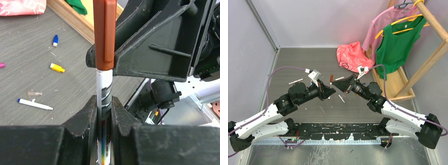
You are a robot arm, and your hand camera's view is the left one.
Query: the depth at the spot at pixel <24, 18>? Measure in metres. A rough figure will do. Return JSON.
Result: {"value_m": 0.47}
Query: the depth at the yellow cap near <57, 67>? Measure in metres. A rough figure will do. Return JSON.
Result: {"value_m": 0.45}
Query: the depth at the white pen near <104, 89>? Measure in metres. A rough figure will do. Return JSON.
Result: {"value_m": 0.10}
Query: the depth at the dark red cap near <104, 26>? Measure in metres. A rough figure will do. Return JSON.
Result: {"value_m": 0.08}
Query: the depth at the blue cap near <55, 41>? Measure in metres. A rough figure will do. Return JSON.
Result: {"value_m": 0.48}
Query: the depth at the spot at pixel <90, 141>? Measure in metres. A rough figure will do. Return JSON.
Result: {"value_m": 0.07}
